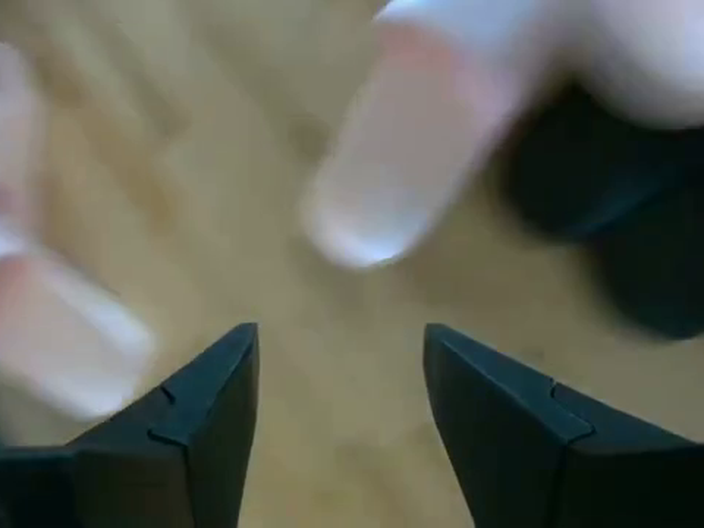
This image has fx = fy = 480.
(1) please estimate depth for point (261, 244)
(Unit: centimeters) Roughly is fine.
Solution: Approximately 35 cm
(2) please estimate depth for point (497, 137)
(Unit: centimeters) Roughly is fine.
Solution: Approximately 32 cm
(3) please estimate depth for point (91, 385)
(Unit: centimeters) Roughly is fine.
Solution: Approximately 33 cm
(4) please estimate depth for point (493, 226)
(Unit: centimeters) Roughly is fine.
Solution: Approximately 32 cm
(5) please estimate depth for point (449, 242)
(Unit: centimeters) Roughly is fine.
Solution: Approximately 32 cm
(6) please estimate depth for point (684, 258)
(Unit: centimeters) Roughly is fine.
Solution: Approximately 27 cm
(7) Please tell me the depth of point (66, 363) as seen from the camera. (Unit: centimeters) Roughly is fine.
Solution: Approximately 33 cm
